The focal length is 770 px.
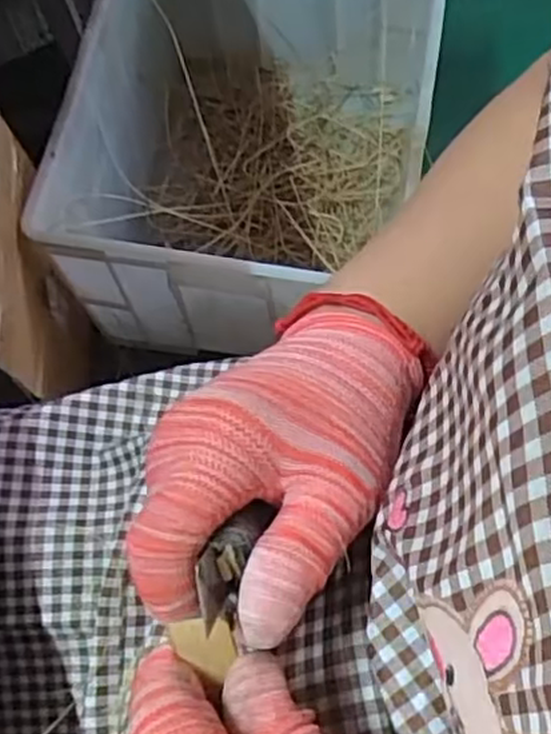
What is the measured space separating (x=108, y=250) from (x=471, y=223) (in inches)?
22.46

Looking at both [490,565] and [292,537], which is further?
[292,537]

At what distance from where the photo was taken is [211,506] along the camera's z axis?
237mm

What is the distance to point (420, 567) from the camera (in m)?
0.20

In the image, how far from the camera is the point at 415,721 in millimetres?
221

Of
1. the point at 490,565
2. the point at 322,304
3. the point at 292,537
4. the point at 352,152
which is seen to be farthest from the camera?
the point at 352,152

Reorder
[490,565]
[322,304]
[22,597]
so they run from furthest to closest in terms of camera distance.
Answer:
[22,597] > [322,304] > [490,565]

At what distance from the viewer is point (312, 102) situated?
3.612ft

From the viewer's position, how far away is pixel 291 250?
3.427 feet

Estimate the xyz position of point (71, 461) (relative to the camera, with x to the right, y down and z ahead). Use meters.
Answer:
(-0.108, 0.053, 0.439)

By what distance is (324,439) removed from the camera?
253mm

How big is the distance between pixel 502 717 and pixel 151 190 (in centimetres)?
92.9

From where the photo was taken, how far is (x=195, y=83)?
1.09 metres

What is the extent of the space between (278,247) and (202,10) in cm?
31.1

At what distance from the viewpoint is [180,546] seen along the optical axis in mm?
232

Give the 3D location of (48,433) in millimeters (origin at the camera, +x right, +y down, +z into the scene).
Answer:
(-120, 38, 441)

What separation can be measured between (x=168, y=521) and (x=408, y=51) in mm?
942

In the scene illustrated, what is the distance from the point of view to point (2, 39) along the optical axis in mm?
1123

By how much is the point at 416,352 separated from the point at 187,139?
34.52 inches

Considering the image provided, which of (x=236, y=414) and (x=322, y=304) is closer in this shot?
(x=236, y=414)

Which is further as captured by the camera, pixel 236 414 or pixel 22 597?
pixel 22 597

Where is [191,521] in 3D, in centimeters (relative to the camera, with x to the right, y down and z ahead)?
(-2.4, 4.7, 23.3)

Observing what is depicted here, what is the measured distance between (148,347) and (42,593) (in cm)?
65.9
